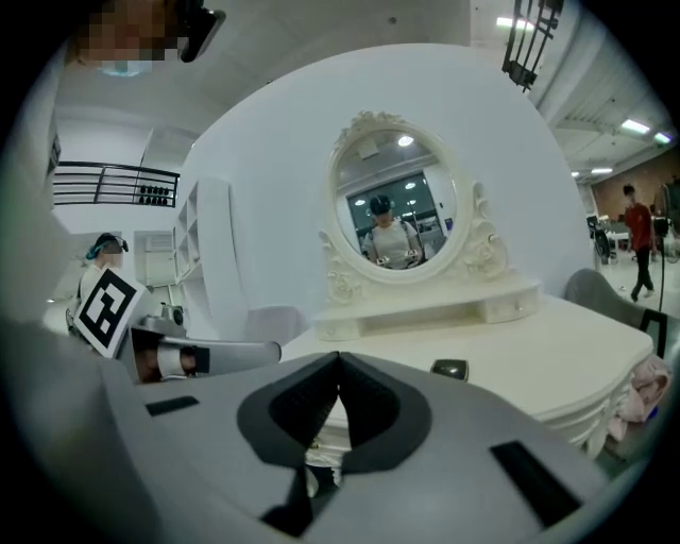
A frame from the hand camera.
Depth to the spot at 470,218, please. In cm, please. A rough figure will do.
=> ~41 cm
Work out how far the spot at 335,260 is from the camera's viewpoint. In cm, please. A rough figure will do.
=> ~62 cm
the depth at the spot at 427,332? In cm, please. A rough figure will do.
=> ~42 cm
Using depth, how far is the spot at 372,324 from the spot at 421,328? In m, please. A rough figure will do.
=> ~0.17 m
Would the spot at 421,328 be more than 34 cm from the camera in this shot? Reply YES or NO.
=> YES
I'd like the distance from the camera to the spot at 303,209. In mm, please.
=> ~736 mm
